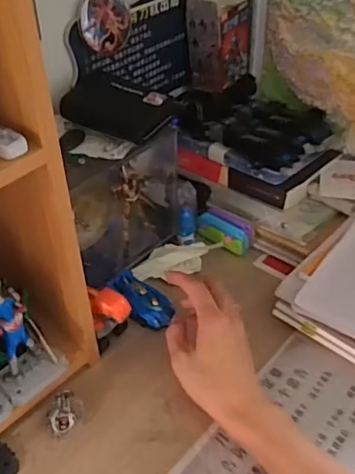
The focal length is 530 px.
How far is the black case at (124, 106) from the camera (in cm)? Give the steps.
Edge pixels: (66, 92), (160, 131)
Physical size ~ 11.0 cm
Size in the image = sqrt((160 - 66)**2 + (131 - 92)**2) = 102 px
Distance = focal length * physical size / size in the image = 530 * 11.0 / 102 = 57.2 cm
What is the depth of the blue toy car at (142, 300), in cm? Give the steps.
Edge pixels: (110, 282), (171, 323)
Physical size ~ 8.1 cm
Size in the image = sqrt((171 - 110)**2 + (323 - 282)**2) = 73 px
Distance = focal length * physical size / size in the image = 530 * 8.1 / 73 = 58.8 cm
